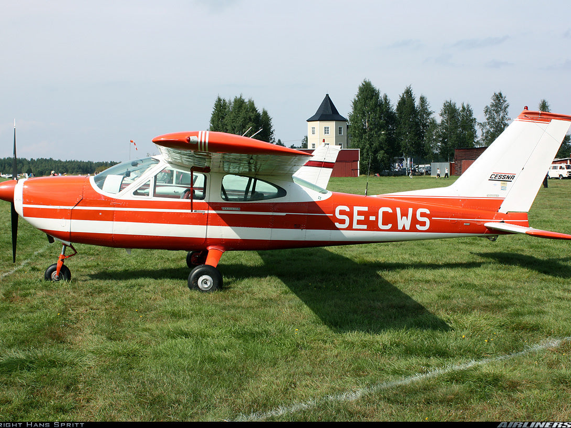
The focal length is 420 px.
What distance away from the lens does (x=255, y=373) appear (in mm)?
3614

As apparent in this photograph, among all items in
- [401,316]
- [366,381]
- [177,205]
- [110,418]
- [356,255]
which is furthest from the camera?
[356,255]

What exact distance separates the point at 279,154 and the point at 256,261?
4051 mm

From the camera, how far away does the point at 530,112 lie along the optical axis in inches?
272

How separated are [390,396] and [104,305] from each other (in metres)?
3.81

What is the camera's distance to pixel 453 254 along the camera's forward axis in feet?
28.2

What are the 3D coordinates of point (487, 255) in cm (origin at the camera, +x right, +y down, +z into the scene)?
(407, 83, 841)

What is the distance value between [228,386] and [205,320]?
1579 mm

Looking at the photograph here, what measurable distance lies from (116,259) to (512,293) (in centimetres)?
686

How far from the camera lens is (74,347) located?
411 cm

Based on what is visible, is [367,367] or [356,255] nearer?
[367,367]

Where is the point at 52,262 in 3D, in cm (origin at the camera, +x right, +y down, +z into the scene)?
(-429, 90, 778)

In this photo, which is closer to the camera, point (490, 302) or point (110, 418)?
point (110, 418)

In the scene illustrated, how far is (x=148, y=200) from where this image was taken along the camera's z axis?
629 centimetres

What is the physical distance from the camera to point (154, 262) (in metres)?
7.98

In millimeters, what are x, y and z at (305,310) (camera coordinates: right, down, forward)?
(250, 1206, 5240)

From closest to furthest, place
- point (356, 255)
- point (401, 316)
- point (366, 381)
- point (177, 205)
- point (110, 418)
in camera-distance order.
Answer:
point (110, 418), point (366, 381), point (401, 316), point (177, 205), point (356, 255)

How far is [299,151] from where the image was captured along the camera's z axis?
4.83m

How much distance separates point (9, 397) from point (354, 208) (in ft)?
16.6

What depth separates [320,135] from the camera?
261 ft

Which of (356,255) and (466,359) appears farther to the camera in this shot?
(356,255)

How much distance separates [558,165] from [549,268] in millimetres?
52237

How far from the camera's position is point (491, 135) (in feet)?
254
